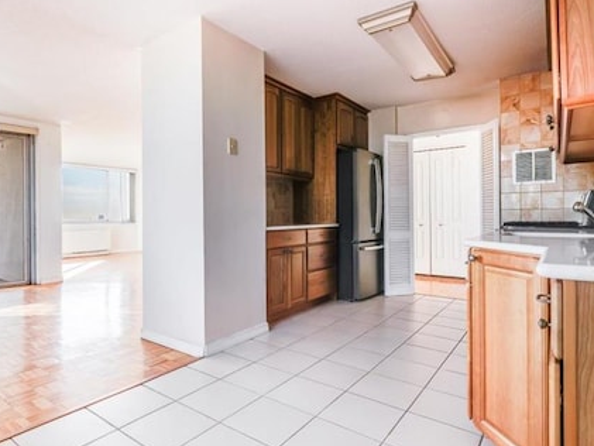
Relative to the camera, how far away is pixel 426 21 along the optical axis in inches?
109

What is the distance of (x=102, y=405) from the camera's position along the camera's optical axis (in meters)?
1.87

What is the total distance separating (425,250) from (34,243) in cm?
602

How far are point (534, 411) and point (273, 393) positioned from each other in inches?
48.8

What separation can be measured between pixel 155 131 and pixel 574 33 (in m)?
2.54

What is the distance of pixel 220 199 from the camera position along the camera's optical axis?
2.70m

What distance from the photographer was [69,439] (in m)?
1.57

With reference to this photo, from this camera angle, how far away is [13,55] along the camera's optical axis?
2.98 meters

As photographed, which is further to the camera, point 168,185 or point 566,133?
point 168,185

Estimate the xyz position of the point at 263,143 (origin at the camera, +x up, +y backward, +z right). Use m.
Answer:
(0.69, -3.15, -0.31)

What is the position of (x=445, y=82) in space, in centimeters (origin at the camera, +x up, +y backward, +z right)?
(150, -406, 155)

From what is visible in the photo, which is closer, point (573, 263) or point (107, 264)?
point (573, 263)

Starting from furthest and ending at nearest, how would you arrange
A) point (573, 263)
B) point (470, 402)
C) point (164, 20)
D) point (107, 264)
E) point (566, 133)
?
point (107, 264)
point (164, 20)
point (566, 133)
point (470, 402)
point (573, 263)

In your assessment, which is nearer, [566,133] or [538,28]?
[566,133]

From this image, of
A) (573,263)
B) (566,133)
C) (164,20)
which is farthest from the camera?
(164,20)

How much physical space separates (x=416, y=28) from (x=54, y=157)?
527 cm

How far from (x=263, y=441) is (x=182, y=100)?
2235mm

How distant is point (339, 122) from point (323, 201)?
3.18 feet

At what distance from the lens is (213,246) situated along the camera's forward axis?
104 inches

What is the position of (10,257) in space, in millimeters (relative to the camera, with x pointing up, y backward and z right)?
(-508, -5045, -4221)

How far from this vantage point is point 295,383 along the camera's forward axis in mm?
2204

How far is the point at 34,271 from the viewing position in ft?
16.7

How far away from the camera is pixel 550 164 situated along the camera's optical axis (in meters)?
3.55
